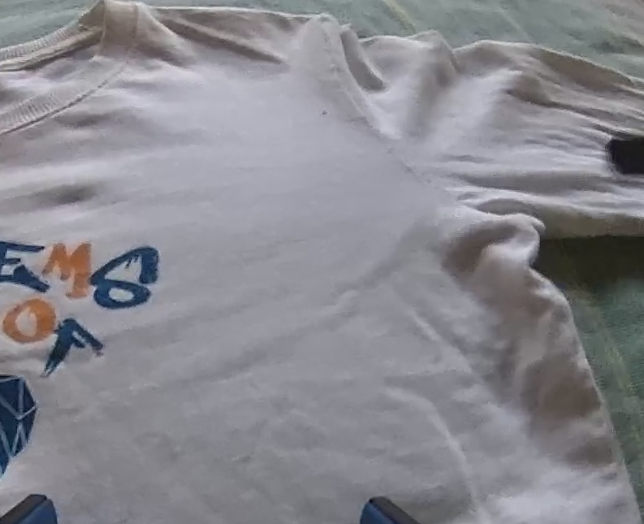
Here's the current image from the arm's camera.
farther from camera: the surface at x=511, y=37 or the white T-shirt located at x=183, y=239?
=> My answer is the surface at x=511, y=37.
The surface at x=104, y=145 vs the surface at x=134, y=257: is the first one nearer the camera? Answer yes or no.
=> no
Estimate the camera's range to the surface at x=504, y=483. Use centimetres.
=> 16.9 centimeters, roughly.
